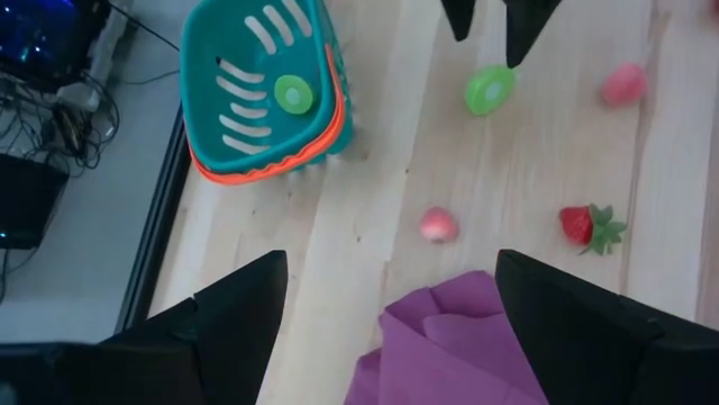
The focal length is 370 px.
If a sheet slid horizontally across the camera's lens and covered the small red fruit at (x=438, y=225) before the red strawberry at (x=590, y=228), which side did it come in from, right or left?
left
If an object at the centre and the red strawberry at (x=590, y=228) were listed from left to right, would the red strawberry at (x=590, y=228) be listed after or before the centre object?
after
